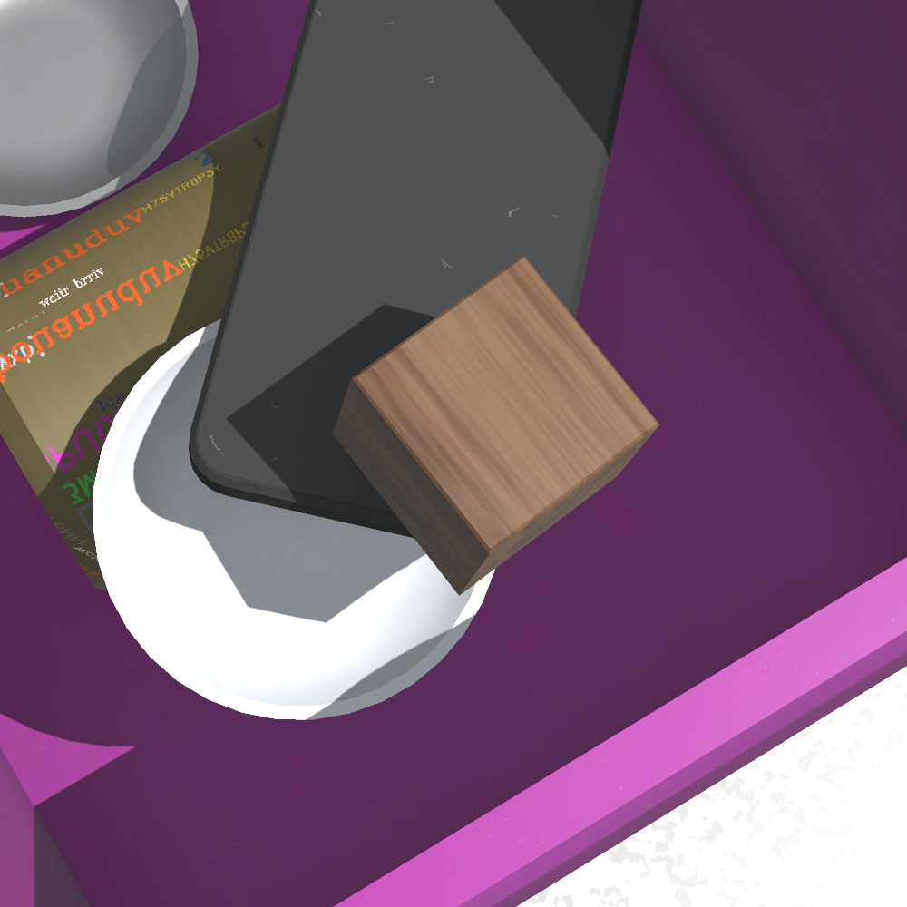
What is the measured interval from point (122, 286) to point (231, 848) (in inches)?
5.83

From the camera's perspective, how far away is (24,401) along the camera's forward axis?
53.4cm

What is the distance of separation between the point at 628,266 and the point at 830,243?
0.201ft

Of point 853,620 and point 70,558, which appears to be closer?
point 853,620

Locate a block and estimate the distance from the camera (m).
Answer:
[491, 424], 0.460 m

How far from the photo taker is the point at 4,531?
61.4 centimetres

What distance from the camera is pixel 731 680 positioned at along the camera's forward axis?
0.389 m

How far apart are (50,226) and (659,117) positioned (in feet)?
0.542

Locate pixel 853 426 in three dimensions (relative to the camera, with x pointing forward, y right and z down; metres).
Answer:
(0.623, 0.104, -0.007)

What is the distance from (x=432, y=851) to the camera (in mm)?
382

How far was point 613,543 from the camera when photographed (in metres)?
0.615

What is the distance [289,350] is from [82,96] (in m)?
0.159

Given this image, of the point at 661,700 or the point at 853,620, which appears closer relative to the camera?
the point at 853,620

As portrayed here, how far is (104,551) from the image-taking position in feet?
1.689

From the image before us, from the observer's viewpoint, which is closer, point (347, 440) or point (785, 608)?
point (347, 440)

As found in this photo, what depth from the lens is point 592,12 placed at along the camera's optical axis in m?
0.552

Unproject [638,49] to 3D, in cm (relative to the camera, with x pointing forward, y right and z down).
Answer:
(64.7, 5.0, -10.9)

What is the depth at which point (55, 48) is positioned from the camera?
25.24 inches
